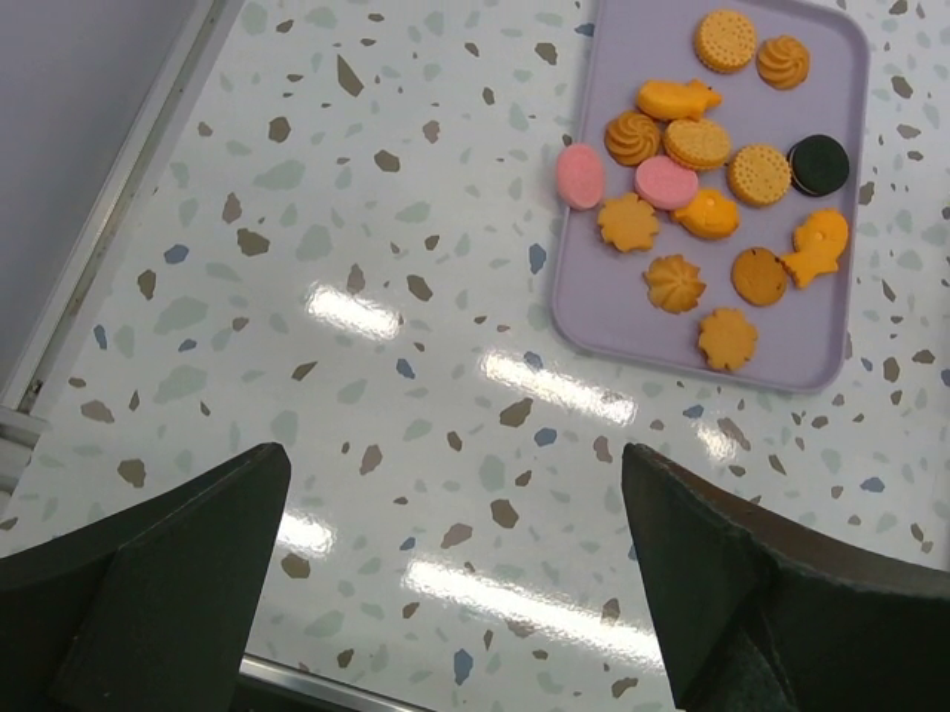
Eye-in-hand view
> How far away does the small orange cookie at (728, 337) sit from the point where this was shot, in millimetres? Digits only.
401
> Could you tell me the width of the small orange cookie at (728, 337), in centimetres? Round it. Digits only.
4
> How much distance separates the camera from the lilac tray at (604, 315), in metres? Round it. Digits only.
0.40
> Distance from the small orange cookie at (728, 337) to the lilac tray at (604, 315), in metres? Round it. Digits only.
0.09
